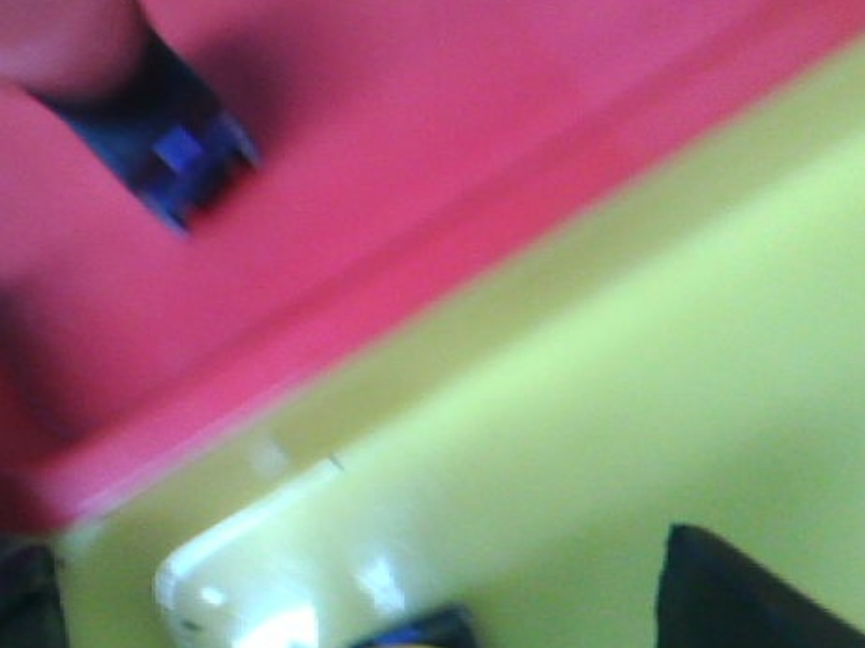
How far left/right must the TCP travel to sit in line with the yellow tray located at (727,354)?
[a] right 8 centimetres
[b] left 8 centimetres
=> a
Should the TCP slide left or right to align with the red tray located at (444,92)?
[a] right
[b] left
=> a
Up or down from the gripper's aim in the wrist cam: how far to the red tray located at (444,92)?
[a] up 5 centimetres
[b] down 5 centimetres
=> a
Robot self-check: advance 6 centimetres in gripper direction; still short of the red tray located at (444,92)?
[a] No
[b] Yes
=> b
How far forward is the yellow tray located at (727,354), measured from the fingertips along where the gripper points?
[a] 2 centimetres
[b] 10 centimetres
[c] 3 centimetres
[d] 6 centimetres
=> b
